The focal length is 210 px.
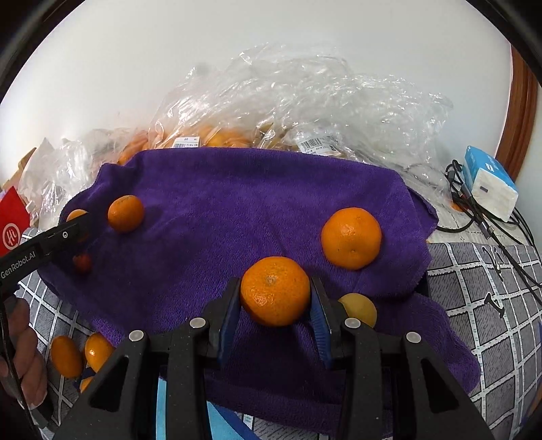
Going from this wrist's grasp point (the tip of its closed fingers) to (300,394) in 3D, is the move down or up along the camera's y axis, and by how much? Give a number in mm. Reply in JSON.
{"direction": "down", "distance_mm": 53}

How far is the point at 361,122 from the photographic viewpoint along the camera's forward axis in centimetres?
23.4

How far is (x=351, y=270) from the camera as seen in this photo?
0.140 m

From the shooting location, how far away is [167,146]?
0.861 feet

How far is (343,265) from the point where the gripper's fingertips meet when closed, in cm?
4.6

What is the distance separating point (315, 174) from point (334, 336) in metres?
0.161

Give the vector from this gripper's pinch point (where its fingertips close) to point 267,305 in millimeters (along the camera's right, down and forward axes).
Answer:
(-5, 1, -31)

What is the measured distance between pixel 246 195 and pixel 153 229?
3.92 inches

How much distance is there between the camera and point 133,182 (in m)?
0.224

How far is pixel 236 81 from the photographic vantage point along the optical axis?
24.9cm

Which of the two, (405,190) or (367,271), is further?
(405,190)

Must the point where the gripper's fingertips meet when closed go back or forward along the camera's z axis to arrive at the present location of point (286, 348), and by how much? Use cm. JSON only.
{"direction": "back", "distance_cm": 2.2}

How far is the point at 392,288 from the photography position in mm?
114

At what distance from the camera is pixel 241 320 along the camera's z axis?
0.120 m

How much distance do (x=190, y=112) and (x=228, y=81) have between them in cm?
7.5

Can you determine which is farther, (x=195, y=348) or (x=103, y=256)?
(x=103, y=256)

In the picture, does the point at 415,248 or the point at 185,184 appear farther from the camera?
the point at 185,184

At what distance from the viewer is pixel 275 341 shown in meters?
0.110

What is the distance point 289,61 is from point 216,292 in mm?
320

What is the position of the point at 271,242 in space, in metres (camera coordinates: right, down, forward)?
(-0.002, 0.010, 0.163)

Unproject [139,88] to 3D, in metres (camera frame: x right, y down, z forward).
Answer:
(-0.271, -0.284, 0.280)

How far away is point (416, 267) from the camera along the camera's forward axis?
10.8 centimetres

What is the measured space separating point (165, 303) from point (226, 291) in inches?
2.44

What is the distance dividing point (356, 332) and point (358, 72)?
0.349 metres

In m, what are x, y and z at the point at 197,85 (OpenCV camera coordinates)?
(-0.117, -0.218, 0.243)

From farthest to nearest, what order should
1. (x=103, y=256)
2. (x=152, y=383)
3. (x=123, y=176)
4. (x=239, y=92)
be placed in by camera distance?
(x=239, y=92), (x=123, y=176), (x=103, y=256), (x=152, y=383)

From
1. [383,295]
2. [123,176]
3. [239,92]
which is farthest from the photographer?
[239,92]
